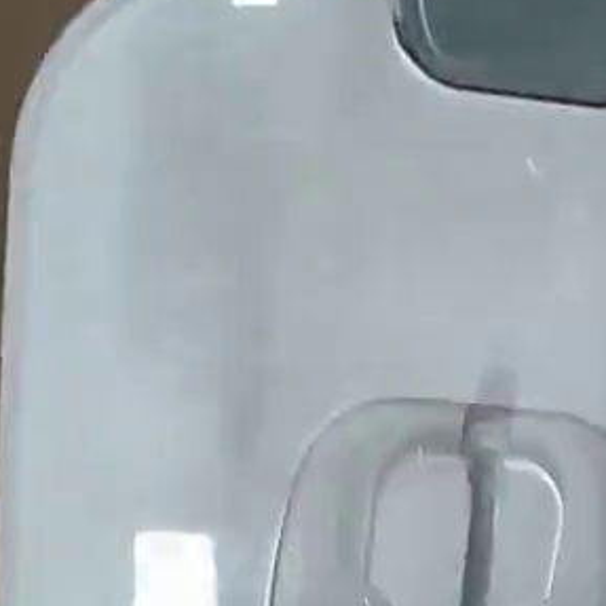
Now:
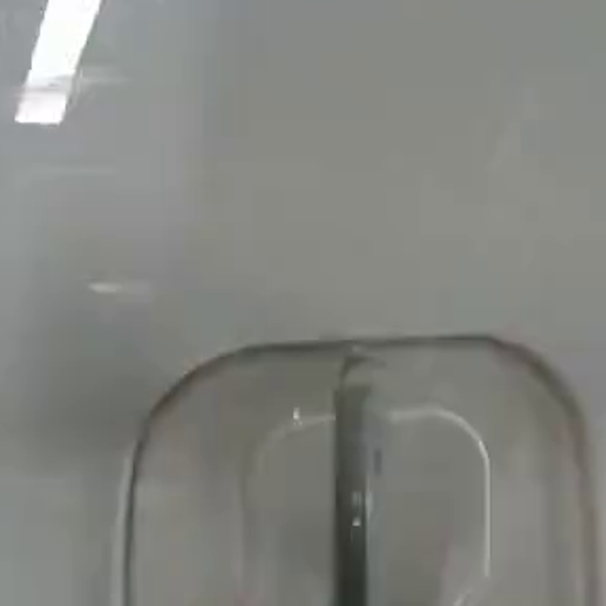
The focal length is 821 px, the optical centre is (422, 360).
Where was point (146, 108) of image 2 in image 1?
out of view
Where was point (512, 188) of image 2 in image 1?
out of view
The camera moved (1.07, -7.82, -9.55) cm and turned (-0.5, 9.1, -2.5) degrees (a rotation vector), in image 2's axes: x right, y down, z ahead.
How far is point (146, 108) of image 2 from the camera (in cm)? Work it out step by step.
In image 1: out of view, so can't triangulate
Depth by eye ~ 13.9 cm
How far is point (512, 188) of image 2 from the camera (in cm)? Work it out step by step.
In image 1: out of view, so can't triangulate
Depth by eye ~ 15.3 cm
